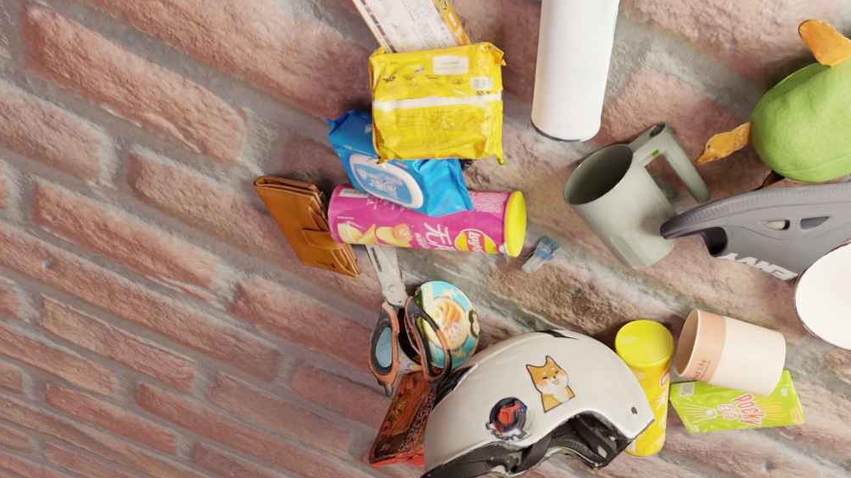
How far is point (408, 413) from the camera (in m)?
1.008
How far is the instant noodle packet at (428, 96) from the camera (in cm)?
72.2
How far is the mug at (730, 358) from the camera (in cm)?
93.3
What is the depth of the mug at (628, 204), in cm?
78.9
